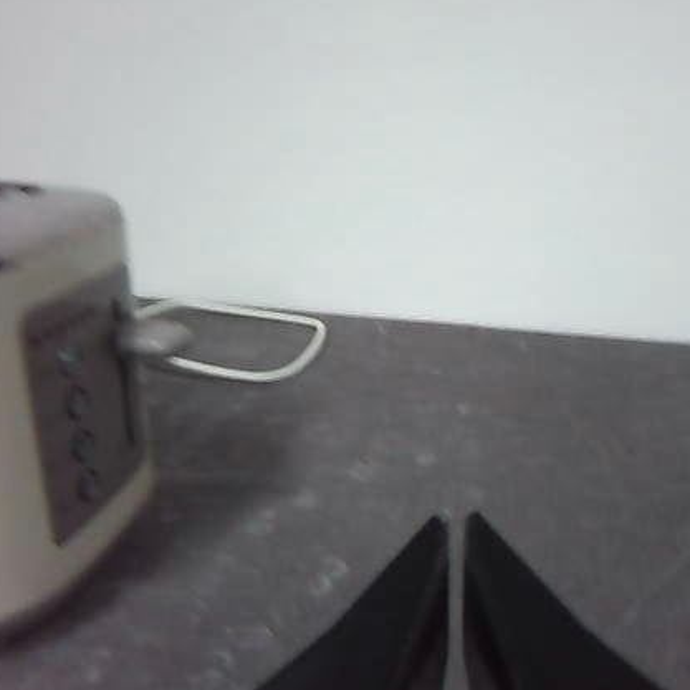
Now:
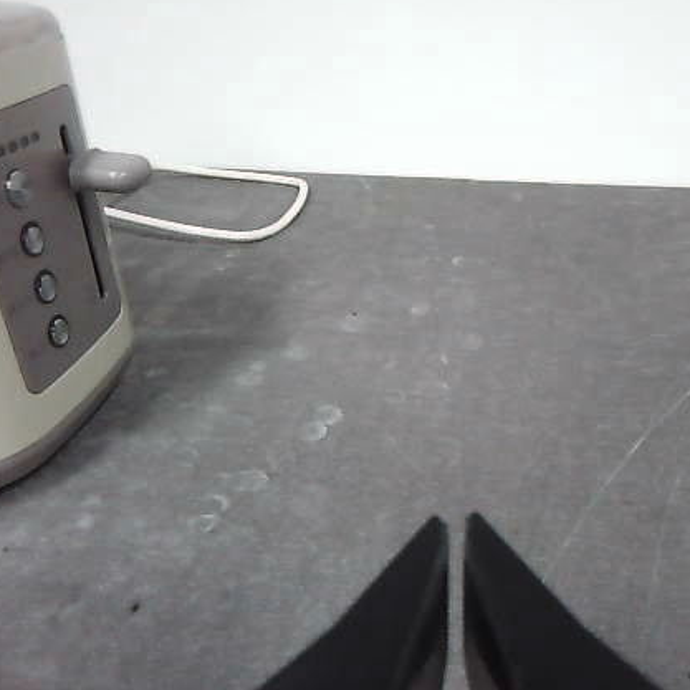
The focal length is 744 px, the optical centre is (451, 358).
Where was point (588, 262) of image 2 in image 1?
[587, 416]
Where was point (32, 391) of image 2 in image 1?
[57, 544]
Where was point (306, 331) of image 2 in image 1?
[316, 479]
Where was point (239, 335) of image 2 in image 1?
[252, 480]
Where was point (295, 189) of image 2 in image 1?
[312, 330]
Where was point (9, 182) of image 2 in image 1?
[63, 354]
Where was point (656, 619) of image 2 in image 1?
out of view
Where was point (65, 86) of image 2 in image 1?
[123, 266]
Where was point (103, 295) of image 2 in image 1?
[132, 449]
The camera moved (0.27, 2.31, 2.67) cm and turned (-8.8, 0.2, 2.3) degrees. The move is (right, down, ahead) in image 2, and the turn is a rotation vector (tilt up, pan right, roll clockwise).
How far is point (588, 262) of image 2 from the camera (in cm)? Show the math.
Match in image 1: (587, 416)
Lens distortion: small
With the camera's turn undone = (587, 416) rotated by (8.8, -0.2, -2.3) degrees = (584, 296)
Disparity in y = 296 - 262 = 34 px
Pixels from centre = 296 - 358 = -62 px
Depth = (focal length * move down - pixels from centre * move ahead) / disparity = (744 * 2.31 - (-62) * 2.67) / 34 = (1718.64 - (-165.54)) / 34 = 1884.18 / 34 = 55.4 cm
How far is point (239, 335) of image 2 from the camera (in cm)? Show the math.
Match in image 1: (252, 480)
Lens distortion: small
With the camera's turn undone = (252, 480) rotated by (8.8, -0.2, -2.3) degrees = (255, 373)
Disparity in y = 373 - 335 = 38 px
Pixels from centre = 373 - 358 = 15 px
Depth = (focal length * move down - pixels from centre * move ahead) / disparity = (744 * 2.31 - 15 * 2.67) / 38 = (1718.64 - 40.05) / 38 = 1678.59 / 38 = 44.2 cm
